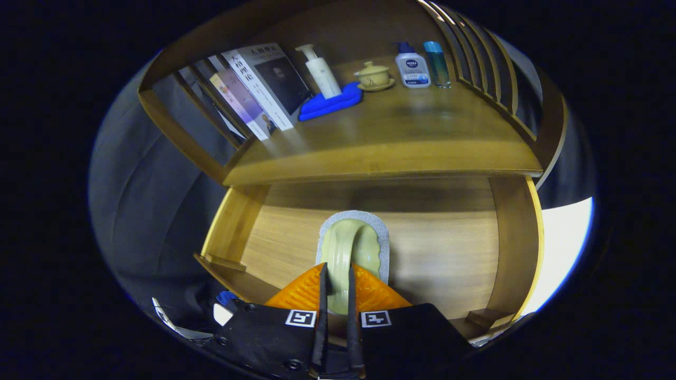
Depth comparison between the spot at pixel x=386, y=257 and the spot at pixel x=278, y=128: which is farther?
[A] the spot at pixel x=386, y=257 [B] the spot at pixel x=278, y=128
[B] the spot at pixel x=278, y=128
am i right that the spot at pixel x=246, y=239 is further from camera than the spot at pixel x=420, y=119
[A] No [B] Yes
[B] Yes
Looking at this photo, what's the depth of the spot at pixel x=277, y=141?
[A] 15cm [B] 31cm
[B] 31cm
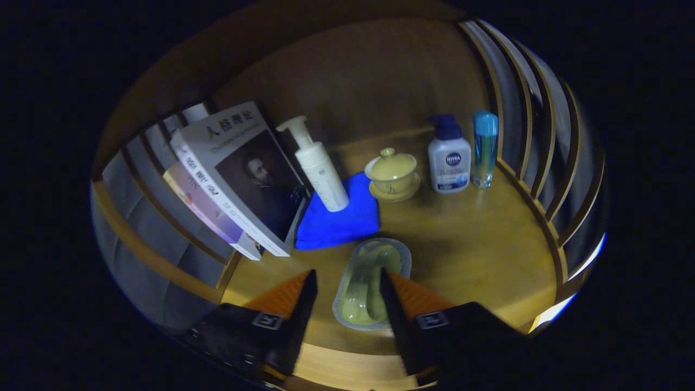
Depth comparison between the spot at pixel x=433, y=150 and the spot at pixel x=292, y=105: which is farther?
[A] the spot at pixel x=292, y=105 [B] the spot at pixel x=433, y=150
[A] the spot at pixel x=292, y=105
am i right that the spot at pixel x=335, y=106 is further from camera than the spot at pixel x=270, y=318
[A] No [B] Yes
[B] Yes
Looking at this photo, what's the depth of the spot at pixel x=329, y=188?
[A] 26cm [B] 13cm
[A] 26cm
